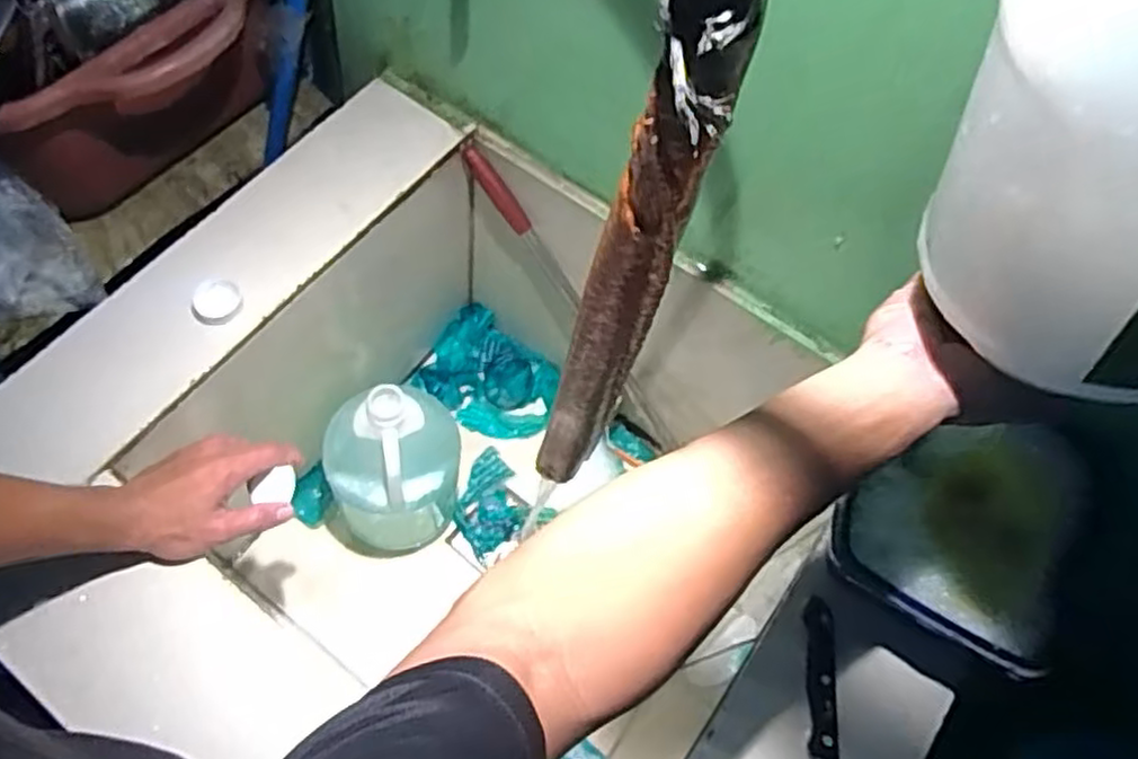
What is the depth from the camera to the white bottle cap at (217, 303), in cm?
70.1
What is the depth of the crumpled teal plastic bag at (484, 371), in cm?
106.8
